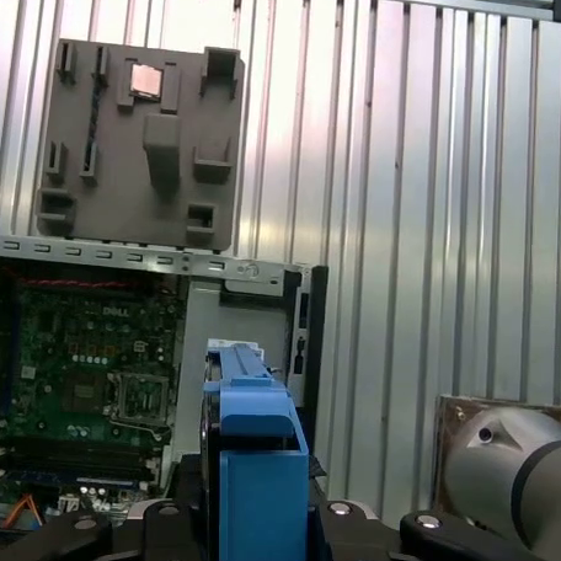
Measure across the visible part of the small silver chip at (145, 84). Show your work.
Actual span ≈ 3.5 cm
Opposite edges: (144, 98), (147, 66)
Apparent span = √((147 − 144)² + (98 − 66)²) = 32 px
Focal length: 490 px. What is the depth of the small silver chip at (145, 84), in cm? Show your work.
Distance = focal length × actual span / apparent span = 490 × 3.5 / 32 = 53.6 cm
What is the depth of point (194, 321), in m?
0.367
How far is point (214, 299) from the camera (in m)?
0.369
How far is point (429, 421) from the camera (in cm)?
53.6
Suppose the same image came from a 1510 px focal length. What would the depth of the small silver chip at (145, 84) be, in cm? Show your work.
Distance = focal length × actual span / apparent span = 1510 × 3.5 / 32 = 165.2 cm
